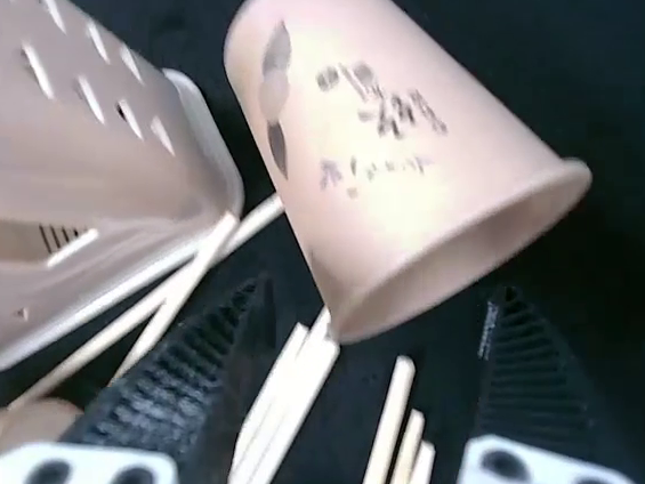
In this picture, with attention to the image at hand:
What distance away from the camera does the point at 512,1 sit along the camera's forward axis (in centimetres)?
17.1

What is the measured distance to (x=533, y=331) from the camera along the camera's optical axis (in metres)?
0.11

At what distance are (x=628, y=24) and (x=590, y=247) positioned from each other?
7.0 centimetres

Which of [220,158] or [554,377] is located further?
[220,158]

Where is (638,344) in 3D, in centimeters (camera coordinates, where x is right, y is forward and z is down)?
(9.3, 15.7, 3.0)

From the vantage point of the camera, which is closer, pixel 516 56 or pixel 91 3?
pixel 516 56

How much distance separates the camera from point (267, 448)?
0.606 ft

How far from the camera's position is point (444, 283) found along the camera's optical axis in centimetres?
16.6

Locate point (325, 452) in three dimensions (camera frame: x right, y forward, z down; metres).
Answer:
(0.001, 0.181, 0.072)

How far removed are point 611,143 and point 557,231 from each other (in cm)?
3.1

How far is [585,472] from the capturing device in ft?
0.25

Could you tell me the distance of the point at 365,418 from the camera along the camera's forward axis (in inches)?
6.99

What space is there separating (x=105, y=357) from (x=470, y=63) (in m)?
0.17

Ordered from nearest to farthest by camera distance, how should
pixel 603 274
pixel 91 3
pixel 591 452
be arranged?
1. pixel 591 452
2. pixel 603 274
3. pixel 91 3

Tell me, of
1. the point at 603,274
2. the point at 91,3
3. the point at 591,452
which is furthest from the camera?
the point at 91,3

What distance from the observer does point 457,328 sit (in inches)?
6.72

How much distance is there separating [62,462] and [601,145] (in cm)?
16.3

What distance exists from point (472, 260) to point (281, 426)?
0.09 m

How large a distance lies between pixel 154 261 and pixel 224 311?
3.38 inches

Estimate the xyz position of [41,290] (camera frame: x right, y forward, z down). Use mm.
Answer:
(-89, 163, 15)

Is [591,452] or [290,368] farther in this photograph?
[290,368]

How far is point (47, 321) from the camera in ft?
0.65

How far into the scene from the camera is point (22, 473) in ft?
0.24
